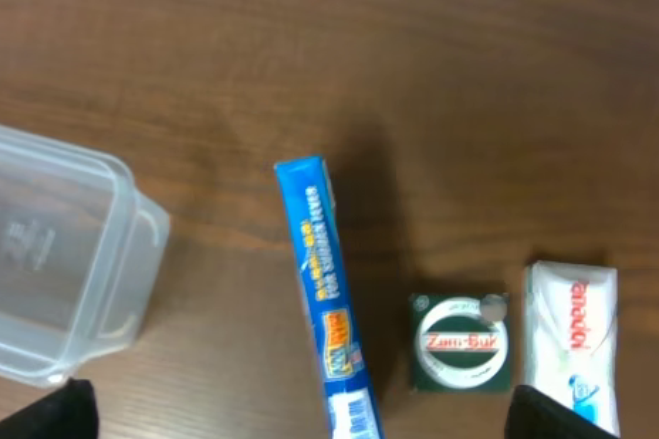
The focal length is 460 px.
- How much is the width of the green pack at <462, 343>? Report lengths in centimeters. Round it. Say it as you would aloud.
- Six centimetres.
